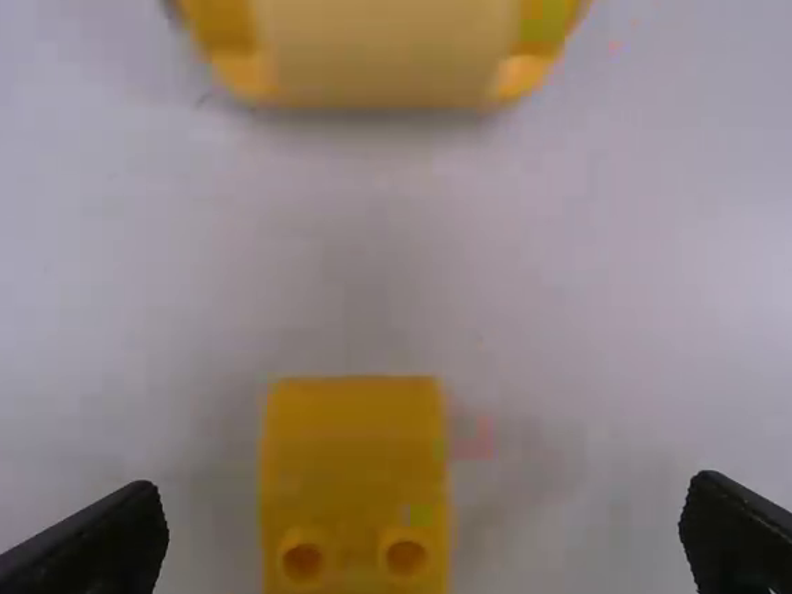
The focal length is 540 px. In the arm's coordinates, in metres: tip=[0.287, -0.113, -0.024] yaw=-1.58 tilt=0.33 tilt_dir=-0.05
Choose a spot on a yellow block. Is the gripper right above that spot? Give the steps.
Yellow block: at (358, 456)
Where the gripper would land: (425, 506)
Gap right in the image ≈ -0.011 m
Gap up in the image ≈ 0.013 m
Image right, in the arm's axes = (cos(yaw), sin(yaw)) = (cos(-1.58), sin(-1.58)) = (-0.009, -1.000)
Image up, in the arm's axes = (-sin(yaw), cos(yaw)) = (1.000, -0.009)
Move = gap right * image right + gap up * image up = -0.011 * (-0.009, -1.000) + 0.013 * (1.000, -0.009) = (0.013, 0.011) m
Goal = tip + move = (0.287, -0.113) + (0.013, 0.011) = (0.300, -0.102) m
Length of the move = sqrt(0.013^2 + 0.011^2) = 0.017 m
Lined up (within 0.02 m)? 0.017 < 0.02, so yes
